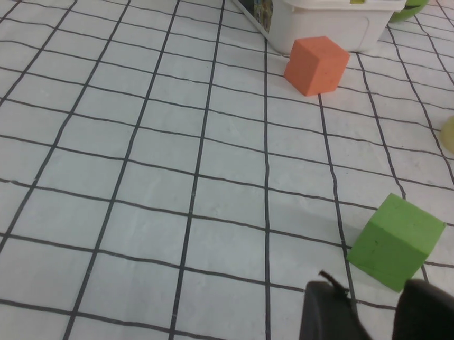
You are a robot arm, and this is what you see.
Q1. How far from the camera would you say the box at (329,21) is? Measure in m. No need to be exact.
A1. 0.44 m.

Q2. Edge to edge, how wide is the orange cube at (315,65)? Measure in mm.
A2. 48 mm.

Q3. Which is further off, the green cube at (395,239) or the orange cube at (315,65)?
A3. The orange cube.

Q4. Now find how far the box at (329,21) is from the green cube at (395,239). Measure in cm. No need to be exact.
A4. 26 cm.

